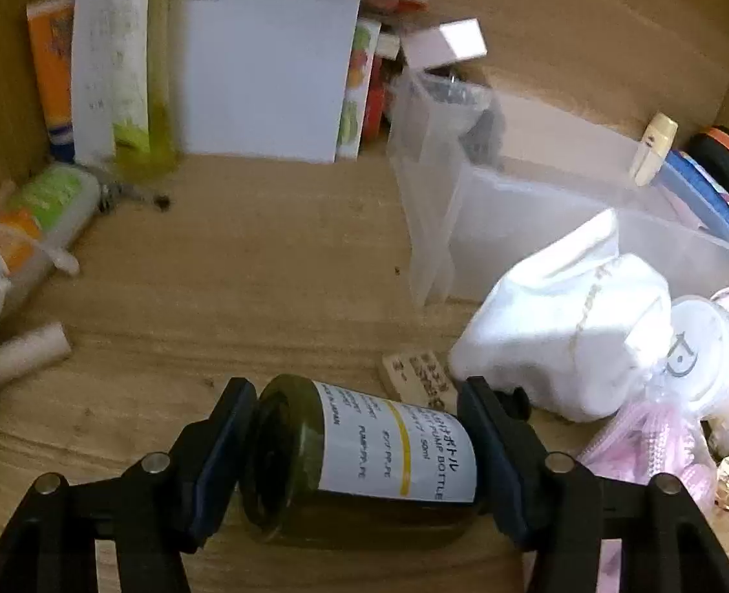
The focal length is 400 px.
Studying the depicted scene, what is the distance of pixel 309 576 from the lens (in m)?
0.104

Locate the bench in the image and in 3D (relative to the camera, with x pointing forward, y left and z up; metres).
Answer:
[231, 280], at (0.187, 0.065, 0.008)

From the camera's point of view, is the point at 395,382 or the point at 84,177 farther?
the point at 84,177

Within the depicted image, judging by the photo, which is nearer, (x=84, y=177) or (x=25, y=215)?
(x=25, y=215)

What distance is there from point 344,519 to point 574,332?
0.368 ft

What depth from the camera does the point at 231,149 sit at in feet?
0.898

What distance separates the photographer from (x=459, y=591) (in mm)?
105

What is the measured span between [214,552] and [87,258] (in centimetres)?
16.4

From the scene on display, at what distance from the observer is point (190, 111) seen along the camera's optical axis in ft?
0.812

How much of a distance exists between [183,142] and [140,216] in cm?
8.8

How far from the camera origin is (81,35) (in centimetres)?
18.1

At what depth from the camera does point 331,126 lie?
26.9cm

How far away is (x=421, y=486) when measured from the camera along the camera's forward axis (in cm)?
7.7

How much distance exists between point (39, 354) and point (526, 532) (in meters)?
0.180

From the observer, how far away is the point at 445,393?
0.496 ft

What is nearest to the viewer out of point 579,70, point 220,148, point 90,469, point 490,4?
point 90,469

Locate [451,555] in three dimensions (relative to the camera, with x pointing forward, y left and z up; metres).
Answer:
(0.115, -0.030, -0.090)

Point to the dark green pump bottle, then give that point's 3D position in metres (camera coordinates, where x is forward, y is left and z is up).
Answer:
(360,463), at (0.073, 0.001, -0.033)

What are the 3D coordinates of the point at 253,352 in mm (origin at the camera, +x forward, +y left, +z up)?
(162, 47, -24)

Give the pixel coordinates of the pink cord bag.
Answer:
(642, 449)
